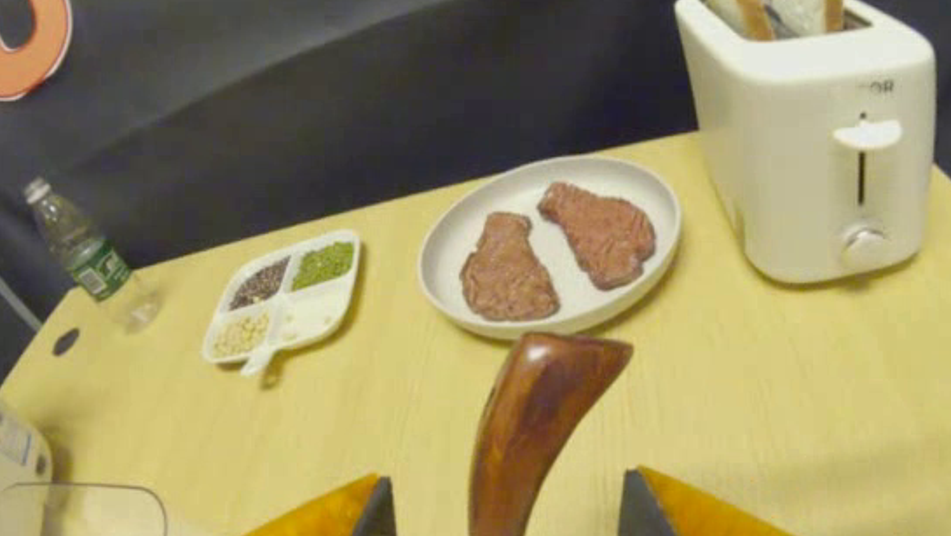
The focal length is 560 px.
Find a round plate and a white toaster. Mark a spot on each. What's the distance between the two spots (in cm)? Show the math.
Round plate: pixel (512, 194), depth ≈ 47.9 cm
White toaster: pixel (814, 107), depth ≈ 22.8 cm
Offset in the image plane ≈ 13.9 cm
Depth offset = 47.9 − 22.8 = 25.1 cm
Distance = √(offset in the image plane² + depth offset²) = √(13.9² + 25.1²) = 28.7 cm
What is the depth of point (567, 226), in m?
0.42
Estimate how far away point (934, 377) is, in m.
0.22
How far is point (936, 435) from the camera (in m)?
0.20
